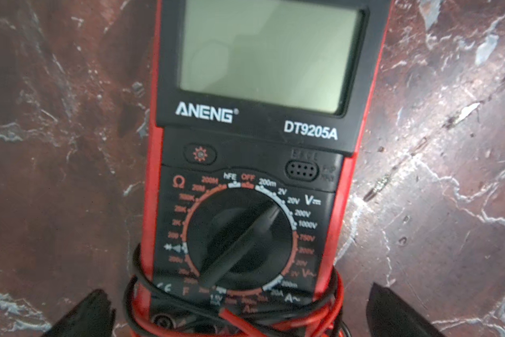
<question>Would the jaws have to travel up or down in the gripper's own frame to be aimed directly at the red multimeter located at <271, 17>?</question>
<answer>Move up.</answer>
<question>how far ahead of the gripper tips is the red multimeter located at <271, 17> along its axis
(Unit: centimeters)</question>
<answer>4.1 cm along the approach axis.</answer>
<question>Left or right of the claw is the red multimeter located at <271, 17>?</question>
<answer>Right, that's it.</answer>
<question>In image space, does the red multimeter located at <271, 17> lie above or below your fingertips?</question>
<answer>In the 2D image, the red multimeter located at <271, 17> is above the fingertips.</answer>
